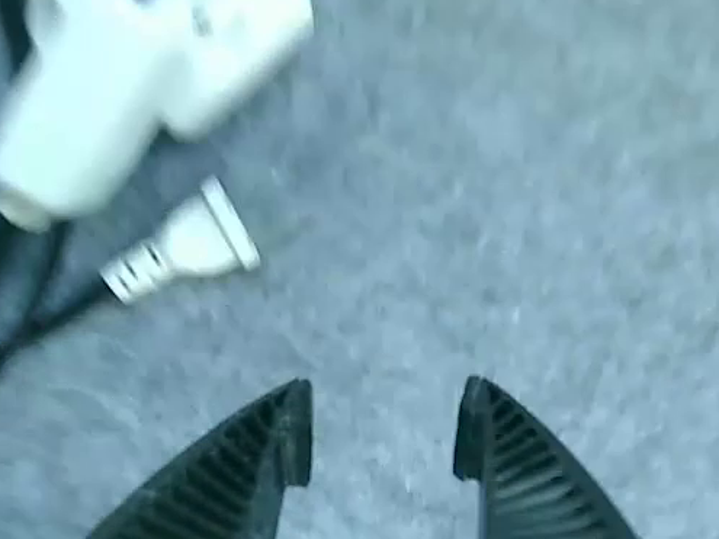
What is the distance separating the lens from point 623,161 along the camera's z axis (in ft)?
0.611

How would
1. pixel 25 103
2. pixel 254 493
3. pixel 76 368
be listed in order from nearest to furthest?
1. pixel 254 493
2. pixel 25 103
3. pixel 76 368

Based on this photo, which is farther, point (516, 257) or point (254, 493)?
point (516, 257)

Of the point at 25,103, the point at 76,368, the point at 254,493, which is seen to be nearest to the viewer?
the point at 254,493

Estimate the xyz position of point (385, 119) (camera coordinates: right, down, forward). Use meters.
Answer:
(0.007, -0.041, 0.182)

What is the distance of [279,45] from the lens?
16.5 cm

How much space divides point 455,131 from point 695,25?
75 mm

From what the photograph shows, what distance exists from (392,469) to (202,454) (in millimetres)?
97

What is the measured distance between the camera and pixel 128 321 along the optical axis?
0.590 feet

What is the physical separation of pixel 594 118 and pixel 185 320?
0.127 metres

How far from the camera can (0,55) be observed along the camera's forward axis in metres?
0.175

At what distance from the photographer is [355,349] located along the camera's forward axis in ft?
0.604

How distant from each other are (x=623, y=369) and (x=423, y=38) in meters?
0.110

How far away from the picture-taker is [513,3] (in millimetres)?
183

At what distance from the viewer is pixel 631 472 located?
0.191 metres

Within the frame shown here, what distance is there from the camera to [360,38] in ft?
0.593

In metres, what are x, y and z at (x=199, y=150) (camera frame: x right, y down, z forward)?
(-0.043, -0.032, 0.179)

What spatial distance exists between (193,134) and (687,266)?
0.144 m

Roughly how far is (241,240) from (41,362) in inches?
2.58

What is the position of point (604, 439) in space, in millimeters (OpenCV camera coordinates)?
(71, 50, 190)

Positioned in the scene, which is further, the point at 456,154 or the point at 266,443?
the point at 456,154

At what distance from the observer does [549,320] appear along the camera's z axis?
0.187 metres

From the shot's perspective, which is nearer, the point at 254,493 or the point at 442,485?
the point at 254,493
